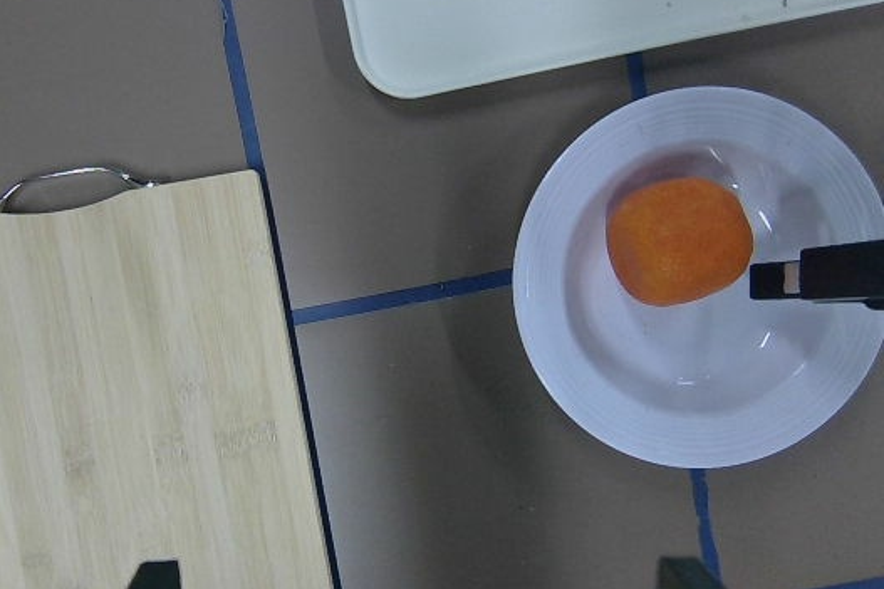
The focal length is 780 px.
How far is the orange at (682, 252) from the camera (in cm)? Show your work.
Actual size ≈ 6.8 cm
Opposite edges: (659, 182), (698, 298)
Size in the image = √((698 − 659)² + (298 − 182)²) = 122 px
Depth = focal length × actual size ÷ size in the image = 780 × 6.8 ÷ 122 = 43.5 cm
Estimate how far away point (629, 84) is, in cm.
48.0
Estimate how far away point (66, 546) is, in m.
0.49
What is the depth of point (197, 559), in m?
0.49
